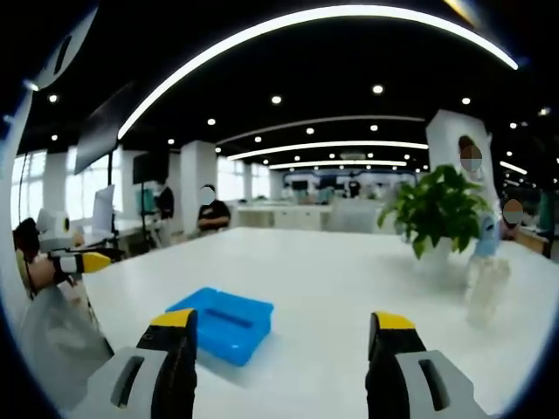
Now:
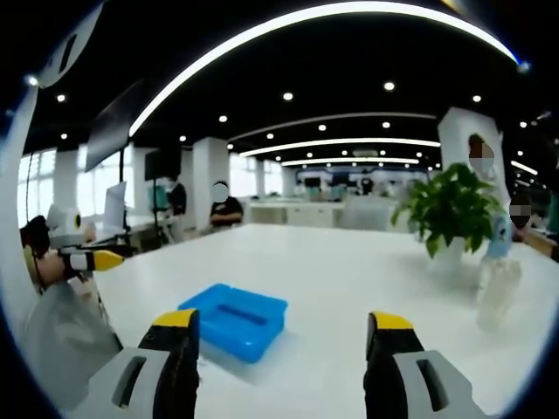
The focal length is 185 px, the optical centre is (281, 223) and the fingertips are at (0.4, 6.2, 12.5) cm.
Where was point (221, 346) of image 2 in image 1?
[209, 349]
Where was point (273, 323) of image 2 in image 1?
[259, 326]
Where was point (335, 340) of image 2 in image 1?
[323, 342]
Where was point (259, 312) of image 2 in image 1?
[245, 315]
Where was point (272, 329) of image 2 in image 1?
[259, 332]
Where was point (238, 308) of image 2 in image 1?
[224, 312]
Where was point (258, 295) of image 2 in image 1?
[243, 298]
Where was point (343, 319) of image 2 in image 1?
[331, 322]
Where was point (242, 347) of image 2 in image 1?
[229, 350]
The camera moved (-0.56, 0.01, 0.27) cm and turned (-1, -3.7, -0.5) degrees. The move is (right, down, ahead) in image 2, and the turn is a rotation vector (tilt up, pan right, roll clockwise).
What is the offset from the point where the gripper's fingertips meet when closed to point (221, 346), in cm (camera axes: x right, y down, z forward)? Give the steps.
Same point in image 1: (209, 349)
Lens distortion: too large to triangulate
Depth by eye ≈ 23.4 cm
Right of the camera ≈ -9.5 cm
Down from the camera ≈ 19.3 cm
From the fingertips = (right, down, depth) - fingertips = (-9.5, 19.3, 23.4) - (0.4, 6.2, 12.5) = (-9.9, 13.1, 10.9) cm
Between the fingers? no
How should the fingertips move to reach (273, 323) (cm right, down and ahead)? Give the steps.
Same point in image 1: (259, 326)
Lens distortion: too large to triangulate
Depth by eye ≈ 24.6 cm
Right of the camera ≈ -1.2 cm
Down from the camera ≈ 14.8 cm
From the fingertips = (right, down, depth) - fingertips = (-1.2, 14.8, 24.6) - (0.4, 6.2, 12.5) = (-1.6, 8.6, 12.1) cm
Between the fingers? no
